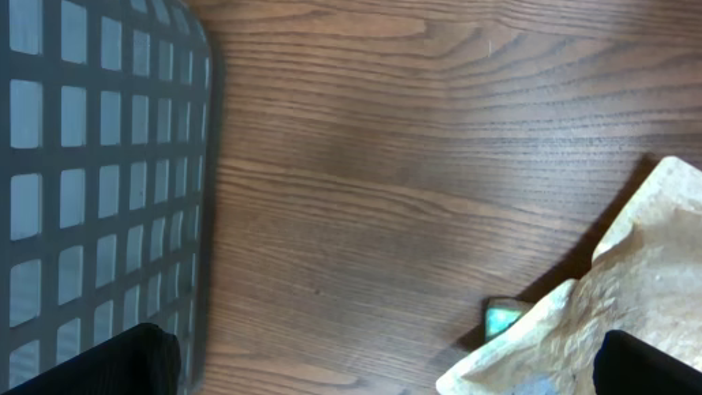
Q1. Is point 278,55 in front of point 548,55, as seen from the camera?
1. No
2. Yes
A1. 1. No

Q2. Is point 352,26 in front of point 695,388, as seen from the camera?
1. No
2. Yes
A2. 1. No

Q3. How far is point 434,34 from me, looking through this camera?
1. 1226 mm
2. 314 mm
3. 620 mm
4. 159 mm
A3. 2. 314 mm

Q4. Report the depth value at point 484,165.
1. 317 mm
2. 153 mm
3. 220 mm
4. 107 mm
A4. 1. 317 mm

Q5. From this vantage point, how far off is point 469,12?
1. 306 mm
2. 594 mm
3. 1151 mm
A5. 1. 306 mm

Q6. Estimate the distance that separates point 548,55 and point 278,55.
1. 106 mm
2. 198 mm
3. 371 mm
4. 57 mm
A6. 2. 198 mm

